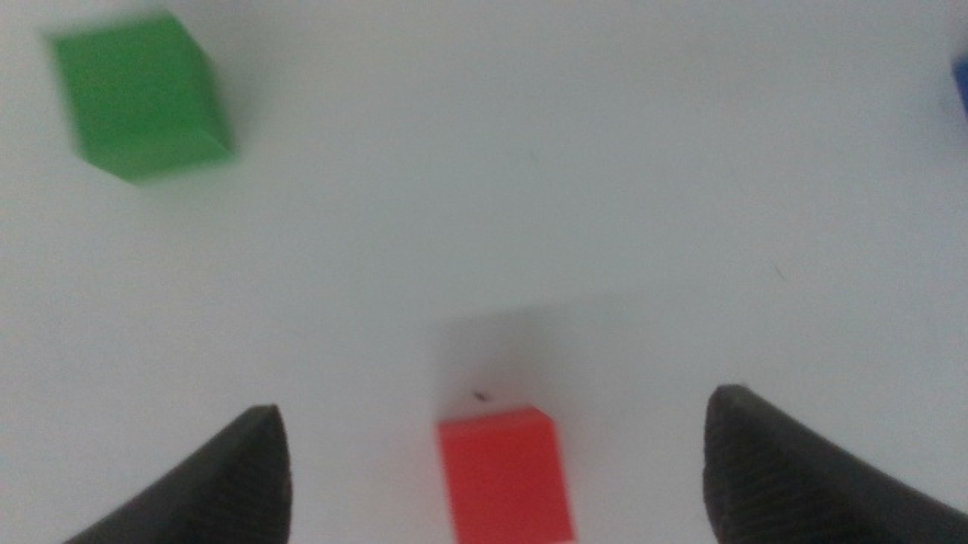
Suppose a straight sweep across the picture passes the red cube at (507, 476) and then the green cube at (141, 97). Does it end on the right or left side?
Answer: Left
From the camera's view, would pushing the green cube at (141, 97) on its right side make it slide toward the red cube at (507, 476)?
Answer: No
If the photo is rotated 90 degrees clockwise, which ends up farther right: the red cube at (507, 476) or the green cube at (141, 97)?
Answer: The green cube
